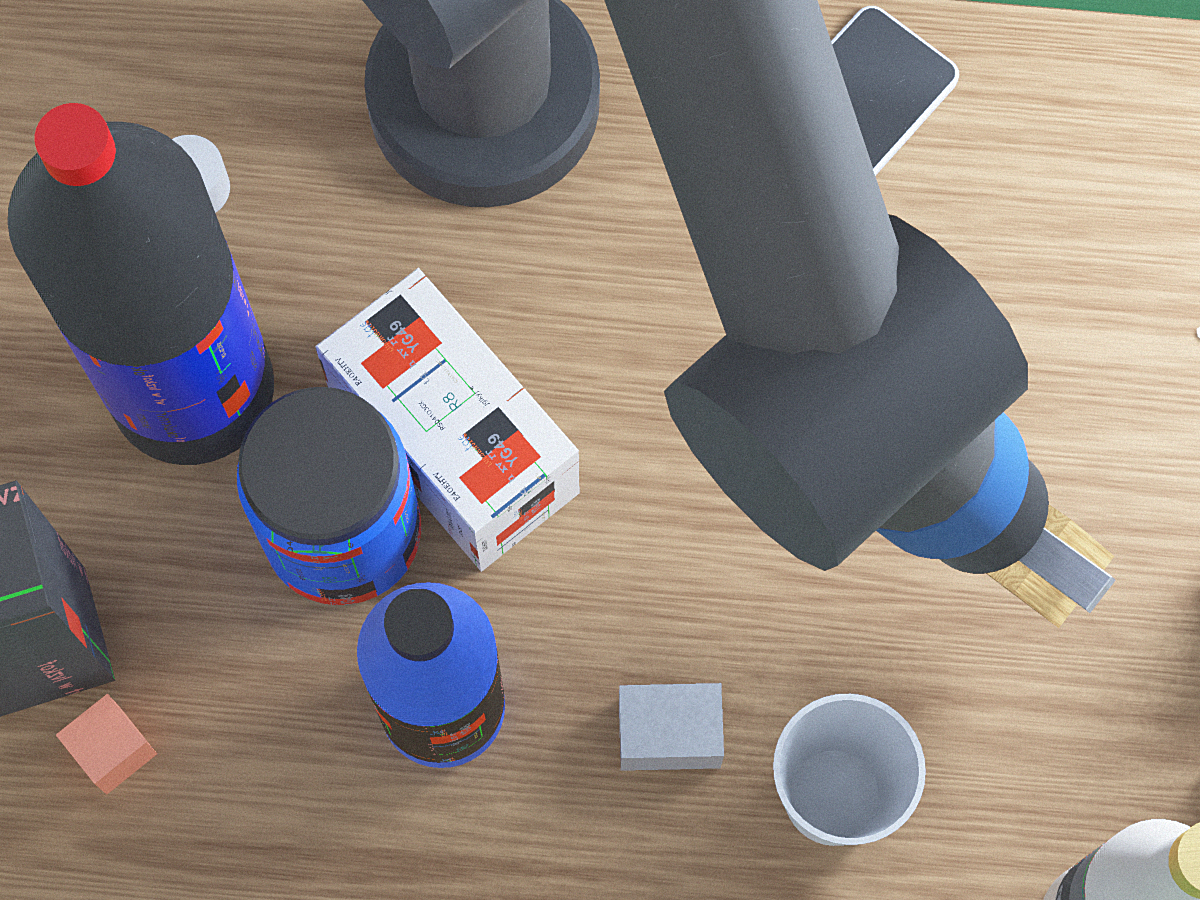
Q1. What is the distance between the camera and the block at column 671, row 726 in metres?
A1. 1.19

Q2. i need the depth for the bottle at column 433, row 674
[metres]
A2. 1.08

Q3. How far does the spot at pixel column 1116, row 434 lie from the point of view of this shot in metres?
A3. 1.28

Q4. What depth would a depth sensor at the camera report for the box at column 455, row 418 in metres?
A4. 1.20

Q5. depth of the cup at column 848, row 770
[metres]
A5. 1.22

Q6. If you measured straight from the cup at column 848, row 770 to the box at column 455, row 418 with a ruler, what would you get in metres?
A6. 0.27

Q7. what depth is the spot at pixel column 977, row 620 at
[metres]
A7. 1.24

